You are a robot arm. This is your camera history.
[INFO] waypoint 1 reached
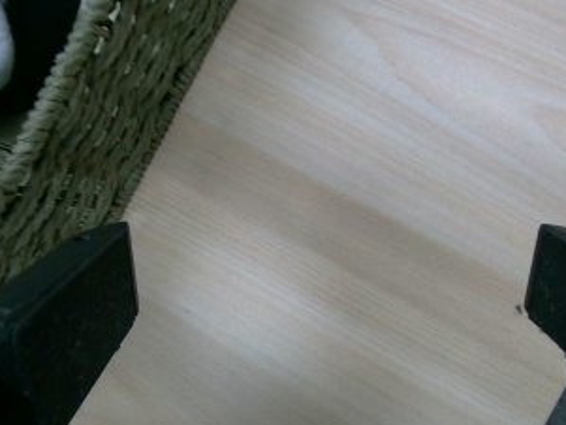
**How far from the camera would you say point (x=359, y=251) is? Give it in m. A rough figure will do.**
Roughly 0.17 m from the viewpoint.

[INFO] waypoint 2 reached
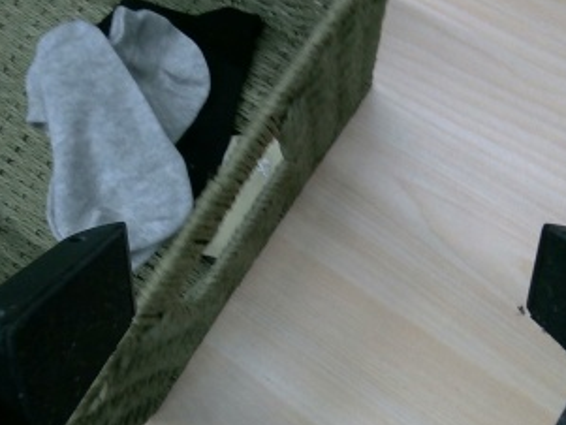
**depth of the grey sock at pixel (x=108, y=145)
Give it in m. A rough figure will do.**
The camera is 0.22 m from the grey sock at pixel (x=108, y=145).

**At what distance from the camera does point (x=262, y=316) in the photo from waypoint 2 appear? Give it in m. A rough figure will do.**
Point (x=262, y=316) in the photo from waypoint 2 sits about 0.25 m away.

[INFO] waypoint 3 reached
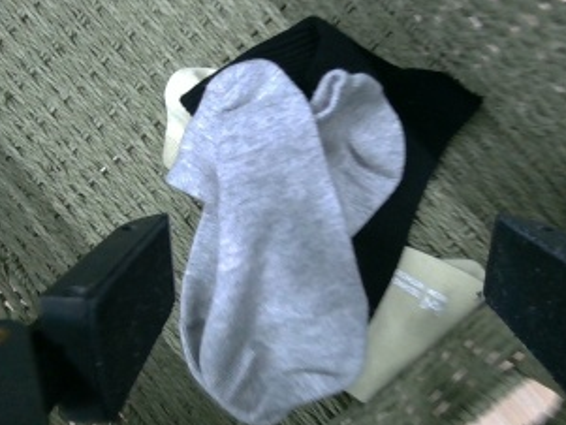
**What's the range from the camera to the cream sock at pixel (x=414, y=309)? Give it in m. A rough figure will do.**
The cream sock at pixel (x=414, y=309) sits about 0.19 m away.

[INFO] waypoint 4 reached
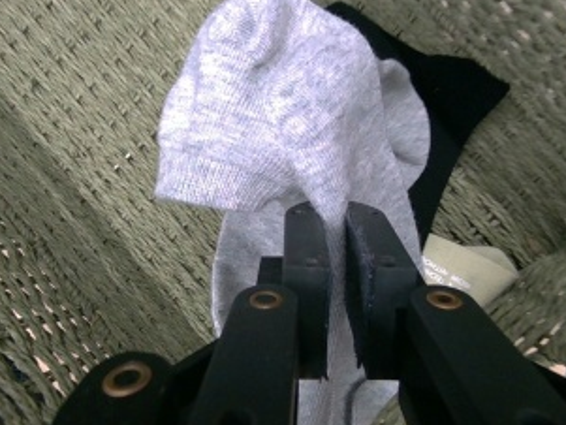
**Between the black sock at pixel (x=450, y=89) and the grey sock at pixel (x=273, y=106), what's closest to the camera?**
The nearer one is the grey sock.

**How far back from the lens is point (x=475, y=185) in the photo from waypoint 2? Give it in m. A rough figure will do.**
Depth: 0.25 m.

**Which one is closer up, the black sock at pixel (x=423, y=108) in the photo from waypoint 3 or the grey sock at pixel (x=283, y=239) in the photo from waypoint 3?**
The nearer one is the grey sock.

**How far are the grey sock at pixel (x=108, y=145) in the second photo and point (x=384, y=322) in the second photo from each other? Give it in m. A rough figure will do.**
Estimated: 0.18 m.

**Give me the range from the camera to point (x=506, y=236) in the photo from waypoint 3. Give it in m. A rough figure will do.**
I'd say 0.09 m.

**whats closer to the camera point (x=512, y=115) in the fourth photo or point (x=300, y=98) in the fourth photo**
Point (x=300, y=98) in the fourth photo is the nearer one.

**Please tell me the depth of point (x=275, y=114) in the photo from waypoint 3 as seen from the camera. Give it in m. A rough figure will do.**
Somewhere near 0.15 m.

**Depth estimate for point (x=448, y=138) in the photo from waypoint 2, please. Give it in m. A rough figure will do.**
Roughly 0.25 m.

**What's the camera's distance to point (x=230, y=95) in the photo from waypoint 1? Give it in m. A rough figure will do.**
It's about 0.18 m away.

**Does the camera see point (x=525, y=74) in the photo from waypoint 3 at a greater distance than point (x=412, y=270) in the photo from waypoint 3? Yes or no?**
no

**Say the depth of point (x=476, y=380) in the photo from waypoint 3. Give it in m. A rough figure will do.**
0.15 m from the camera.

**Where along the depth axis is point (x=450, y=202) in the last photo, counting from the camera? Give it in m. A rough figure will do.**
0.21 m from the camera.

